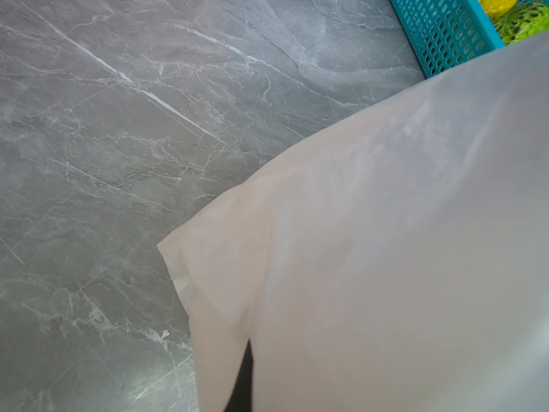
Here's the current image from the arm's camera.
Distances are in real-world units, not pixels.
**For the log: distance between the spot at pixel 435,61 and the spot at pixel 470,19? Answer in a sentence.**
Taking depth into account, the spot at pixel 435,61 and the spot at pixel 470,19 are 6.6 centimeters apart.

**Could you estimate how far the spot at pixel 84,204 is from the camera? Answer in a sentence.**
Measured from the camera, the spot at pixel 84,204 is 24.7 centimeters away.

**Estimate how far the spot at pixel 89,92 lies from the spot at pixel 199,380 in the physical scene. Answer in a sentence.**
Going straight from the spot at pixel 199,380 to the spot at pixel 89,92 covers 33.7 centimeters.

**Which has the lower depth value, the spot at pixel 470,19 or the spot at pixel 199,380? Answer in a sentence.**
Measured from the camera, the closer of the spot at pixel 470,19 and the spot at pixel 199,380 is the spot at pixel 199,380.

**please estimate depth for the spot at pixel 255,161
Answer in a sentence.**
The depth at the spot at pixel 255,161 is 28.9 centimeters.

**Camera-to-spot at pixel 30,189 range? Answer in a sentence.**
The distance from the camera to the spot at pixel 30,189 is 24.3 centimeters.

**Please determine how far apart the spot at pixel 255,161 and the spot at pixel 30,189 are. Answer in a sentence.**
The straight-line distance between the spot at pixel 255,161 and the spot at pixel 30,189 is 25.0 centimeters.

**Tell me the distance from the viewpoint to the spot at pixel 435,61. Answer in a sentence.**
The estimated depth of the spot at pixel 435,61 from the camera is 33.4 centimeters.

